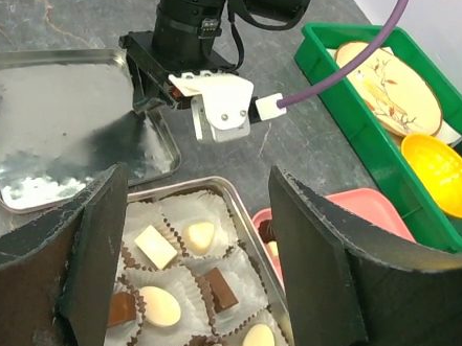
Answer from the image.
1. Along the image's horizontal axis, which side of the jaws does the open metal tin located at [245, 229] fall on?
right
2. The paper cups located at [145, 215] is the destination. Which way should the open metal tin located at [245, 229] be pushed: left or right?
left
